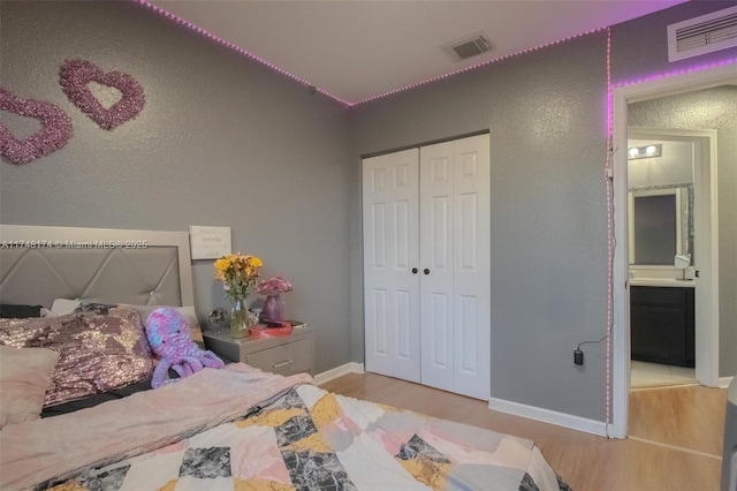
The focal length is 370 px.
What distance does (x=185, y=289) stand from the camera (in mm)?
2283

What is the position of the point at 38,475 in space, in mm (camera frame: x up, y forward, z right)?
(-573, 923, -823)

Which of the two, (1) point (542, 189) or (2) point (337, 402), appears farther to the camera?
(1) point (542, 189)

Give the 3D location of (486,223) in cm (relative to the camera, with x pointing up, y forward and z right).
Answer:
(17, 286, 91)

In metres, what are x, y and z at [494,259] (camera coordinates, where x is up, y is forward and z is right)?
(-0.11, 2.80, 0.95)

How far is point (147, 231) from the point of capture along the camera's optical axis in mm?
2141

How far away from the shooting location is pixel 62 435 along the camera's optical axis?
3.56ft

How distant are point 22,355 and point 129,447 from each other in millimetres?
563

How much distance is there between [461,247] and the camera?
3008 mm

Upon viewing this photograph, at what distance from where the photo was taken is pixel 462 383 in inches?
119

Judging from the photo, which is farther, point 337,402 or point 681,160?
point 681,160

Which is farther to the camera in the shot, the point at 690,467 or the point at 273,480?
the point at 690,467

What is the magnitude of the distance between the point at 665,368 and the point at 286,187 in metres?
4.00

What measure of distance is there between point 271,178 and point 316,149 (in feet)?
1.93

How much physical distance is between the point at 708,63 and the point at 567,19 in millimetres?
809

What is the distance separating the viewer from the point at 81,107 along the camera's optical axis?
1.90 m

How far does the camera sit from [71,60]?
1.86m

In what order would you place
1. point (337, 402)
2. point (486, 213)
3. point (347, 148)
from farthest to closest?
point (347, 148), point (486, 213), point (337, 402)

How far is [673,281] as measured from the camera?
143 inches

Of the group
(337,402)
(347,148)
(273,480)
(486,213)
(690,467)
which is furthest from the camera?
(347,148)

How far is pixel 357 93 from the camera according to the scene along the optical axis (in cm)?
336

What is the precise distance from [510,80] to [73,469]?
3089mm

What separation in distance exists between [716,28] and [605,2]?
1.99ft
